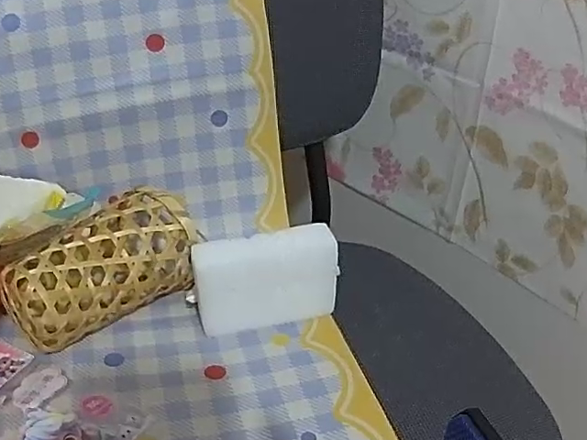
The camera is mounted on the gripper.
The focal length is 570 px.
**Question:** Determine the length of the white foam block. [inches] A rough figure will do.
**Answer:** 4 inches.

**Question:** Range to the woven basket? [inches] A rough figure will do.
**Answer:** 15 inches.

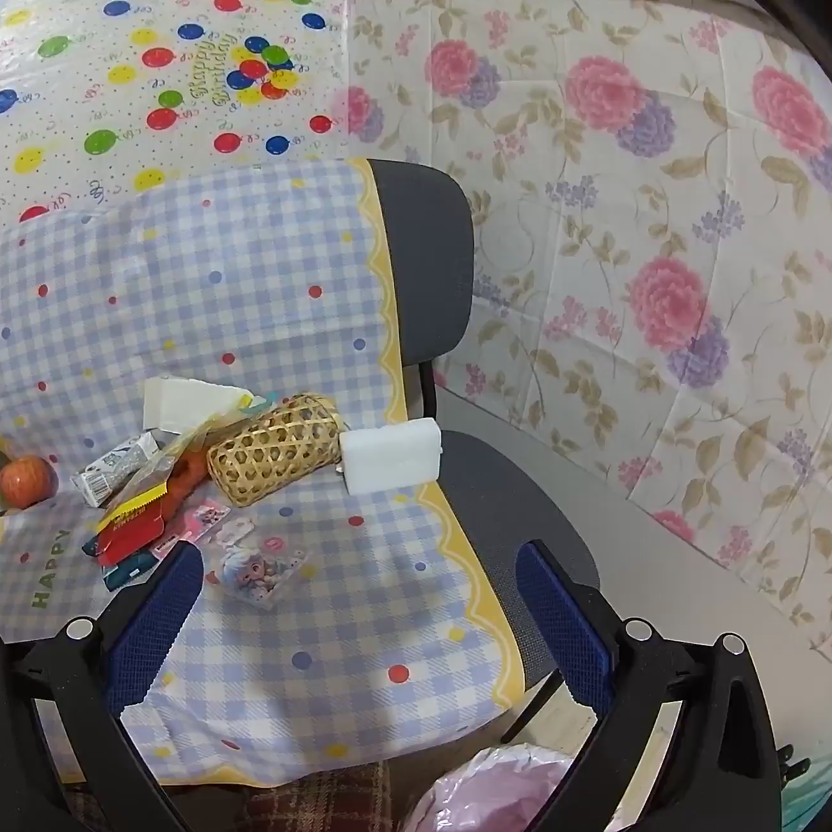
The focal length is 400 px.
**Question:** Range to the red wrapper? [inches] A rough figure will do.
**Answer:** 12 inches.

